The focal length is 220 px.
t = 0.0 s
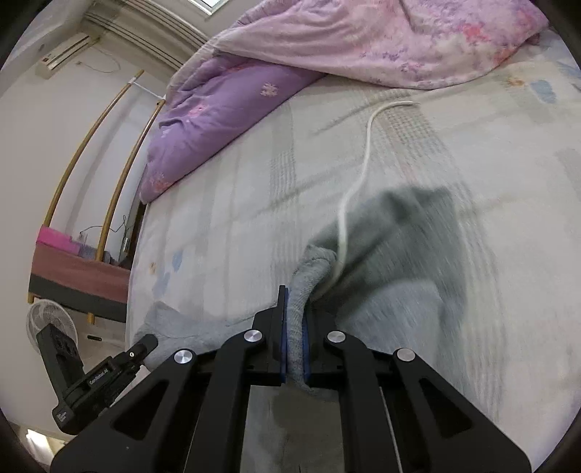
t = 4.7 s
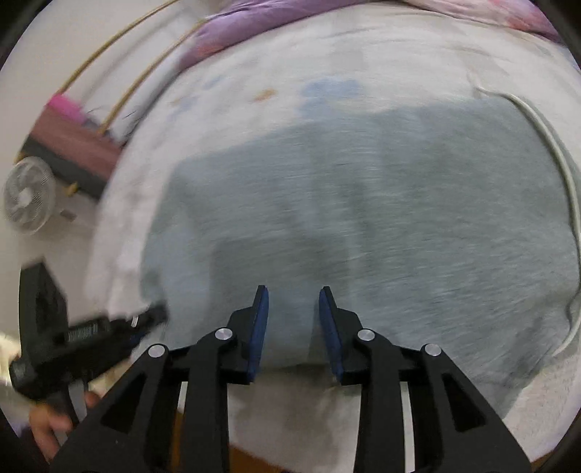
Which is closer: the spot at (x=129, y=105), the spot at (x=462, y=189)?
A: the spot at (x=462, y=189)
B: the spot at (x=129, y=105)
A: the spot at (x=462, y=189)
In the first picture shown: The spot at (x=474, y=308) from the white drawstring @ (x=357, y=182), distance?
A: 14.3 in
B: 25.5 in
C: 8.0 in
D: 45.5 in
C: 8.0 in
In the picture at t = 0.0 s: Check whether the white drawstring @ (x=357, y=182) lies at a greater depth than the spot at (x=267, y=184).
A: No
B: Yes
A: No
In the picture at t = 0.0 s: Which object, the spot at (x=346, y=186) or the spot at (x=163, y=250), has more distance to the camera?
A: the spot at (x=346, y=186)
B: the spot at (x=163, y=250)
B: the spot at (x=163, y=250)
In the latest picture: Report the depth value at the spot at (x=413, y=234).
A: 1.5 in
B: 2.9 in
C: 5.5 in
C: 5.5 in
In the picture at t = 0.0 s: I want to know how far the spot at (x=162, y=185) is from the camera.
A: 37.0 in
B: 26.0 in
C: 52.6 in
B: 26.0 in
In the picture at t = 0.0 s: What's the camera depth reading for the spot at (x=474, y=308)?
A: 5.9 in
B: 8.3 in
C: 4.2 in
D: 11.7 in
A: 5.9 in
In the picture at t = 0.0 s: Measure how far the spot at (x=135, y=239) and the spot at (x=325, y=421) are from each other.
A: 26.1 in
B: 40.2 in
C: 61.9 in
C: 61.9 in
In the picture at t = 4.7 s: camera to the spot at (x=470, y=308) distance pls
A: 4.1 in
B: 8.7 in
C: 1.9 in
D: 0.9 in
A: 4.1 in
